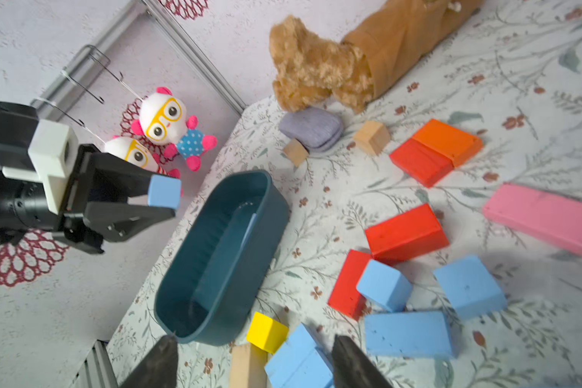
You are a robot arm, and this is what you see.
Query: What direction, left or right, puts the gripper in line with the yellow cube seen at column 266, row 331?
Result: right
Query: how far is the pink brick seen at column 551, row 220 off the gripper centerline, left or right, in millimetres?
Result: right 207
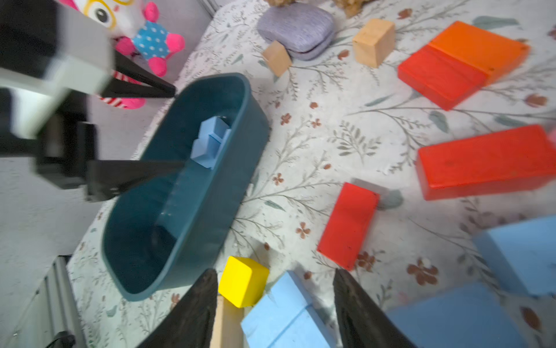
Query: What direction, left or right, puts the gripper in line with the dark teal tray seen at column 170, row 219?
Result: left
Query: how far is the light blue building block seen at column 305, row 334 off the gripper centerline, left or right, in millimetres?
Result: right 21
